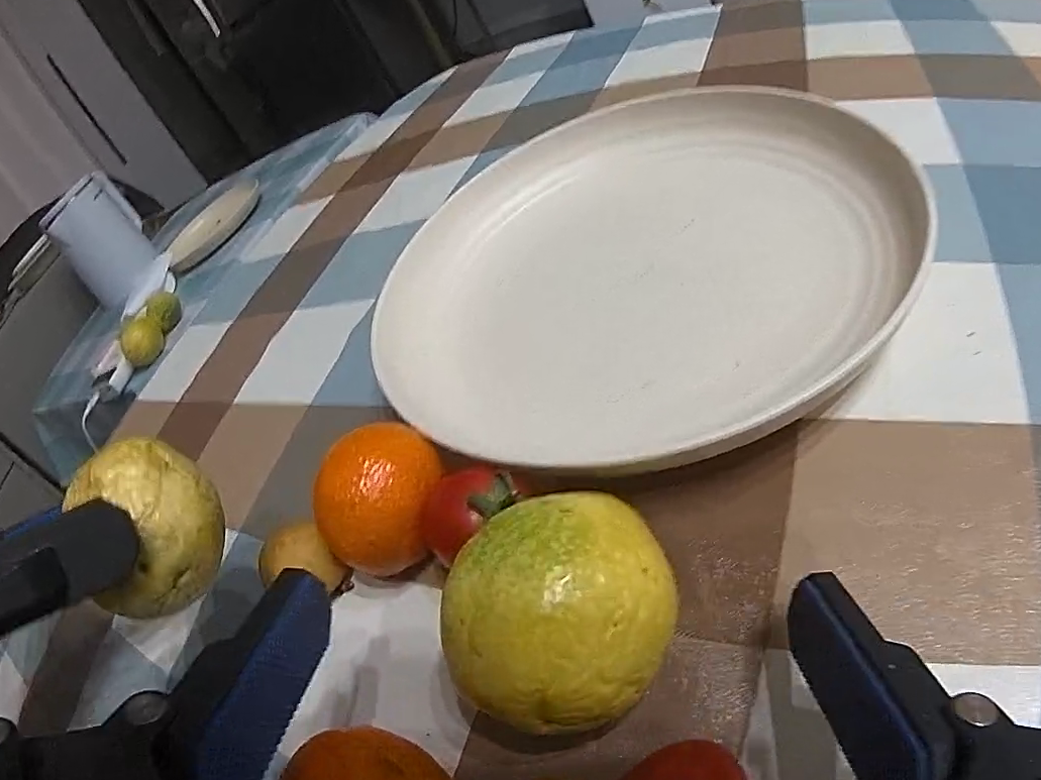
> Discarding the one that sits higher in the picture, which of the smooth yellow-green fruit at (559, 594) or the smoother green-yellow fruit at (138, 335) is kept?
the smooth yellow-green fruit
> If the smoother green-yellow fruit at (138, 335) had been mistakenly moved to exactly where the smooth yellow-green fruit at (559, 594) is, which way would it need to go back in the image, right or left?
left
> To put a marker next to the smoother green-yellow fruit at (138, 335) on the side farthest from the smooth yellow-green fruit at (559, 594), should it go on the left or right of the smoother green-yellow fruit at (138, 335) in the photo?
left
